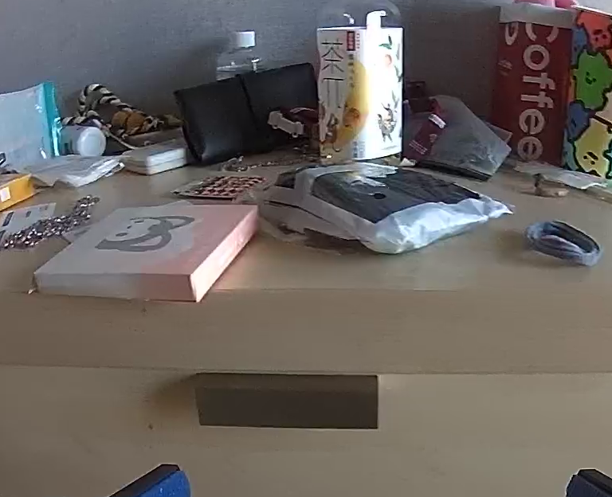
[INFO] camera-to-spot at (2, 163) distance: 21.3 inches
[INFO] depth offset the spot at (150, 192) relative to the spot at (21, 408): 5.4 inches
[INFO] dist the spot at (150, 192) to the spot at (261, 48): 9.6 inches
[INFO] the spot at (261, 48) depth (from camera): 24.5 inches
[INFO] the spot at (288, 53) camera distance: 24.6 inches
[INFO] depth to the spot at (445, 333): 11.3 inches
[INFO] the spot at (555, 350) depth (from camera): 11.1 inches
